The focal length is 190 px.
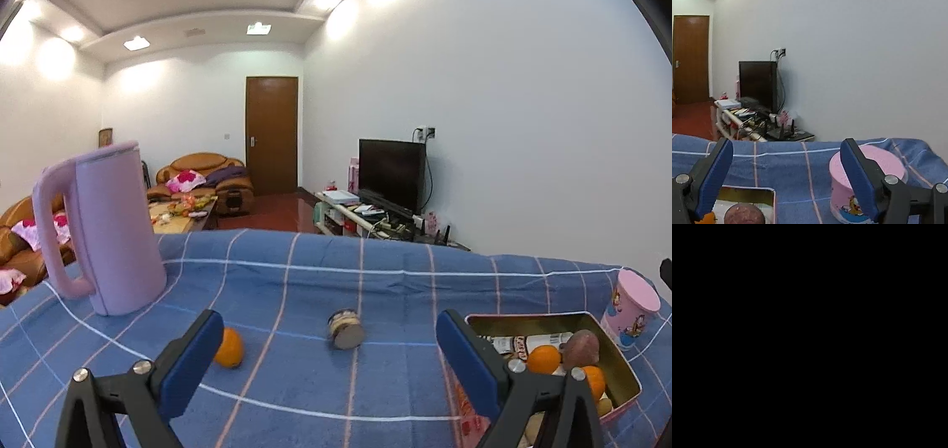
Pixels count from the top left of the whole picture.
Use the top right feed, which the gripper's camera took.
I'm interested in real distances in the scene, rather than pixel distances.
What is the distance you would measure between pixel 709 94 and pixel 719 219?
447.8 centimetres

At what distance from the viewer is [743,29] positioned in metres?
2.281

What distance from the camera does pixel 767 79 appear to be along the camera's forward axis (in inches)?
62.95

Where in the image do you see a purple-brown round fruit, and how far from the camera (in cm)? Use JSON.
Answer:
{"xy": [745, 217], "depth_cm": 18.5}

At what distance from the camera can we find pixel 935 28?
66.7 centimetres

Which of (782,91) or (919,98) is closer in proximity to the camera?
(919,98)

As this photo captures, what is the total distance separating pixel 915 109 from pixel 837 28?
697mm

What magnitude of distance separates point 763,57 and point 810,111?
2.933ft

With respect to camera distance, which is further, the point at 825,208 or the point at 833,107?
the point at 833,107

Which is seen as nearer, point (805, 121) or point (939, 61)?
point (939, 61)

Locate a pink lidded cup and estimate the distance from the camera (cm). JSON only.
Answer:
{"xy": [847, 205], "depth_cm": 22.0}

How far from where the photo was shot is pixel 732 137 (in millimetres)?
1962

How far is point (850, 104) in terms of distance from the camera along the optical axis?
1152mm

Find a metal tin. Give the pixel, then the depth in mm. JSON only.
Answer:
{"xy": [774, 205], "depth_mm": 210}

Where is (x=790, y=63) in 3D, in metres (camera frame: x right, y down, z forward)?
(-0.161, -0.411, 1.560)

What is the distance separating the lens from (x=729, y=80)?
9.560ft

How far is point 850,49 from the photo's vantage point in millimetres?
1087

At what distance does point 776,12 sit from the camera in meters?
1.629

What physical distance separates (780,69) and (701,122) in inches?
75.69

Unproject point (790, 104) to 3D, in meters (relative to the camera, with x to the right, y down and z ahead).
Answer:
(-0.164, -0.068, 1.625)
